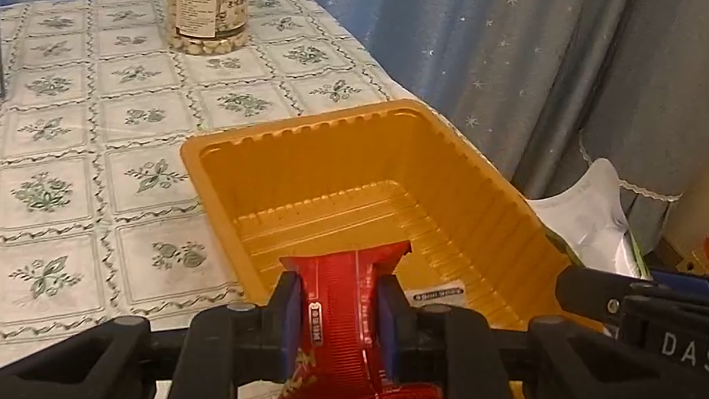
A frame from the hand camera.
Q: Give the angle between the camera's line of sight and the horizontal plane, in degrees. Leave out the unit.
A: 42
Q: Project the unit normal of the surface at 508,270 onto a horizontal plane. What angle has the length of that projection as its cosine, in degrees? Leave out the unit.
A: 14
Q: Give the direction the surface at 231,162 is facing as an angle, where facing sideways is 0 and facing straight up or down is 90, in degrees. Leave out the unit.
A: 17
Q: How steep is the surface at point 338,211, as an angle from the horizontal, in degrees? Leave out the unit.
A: 2
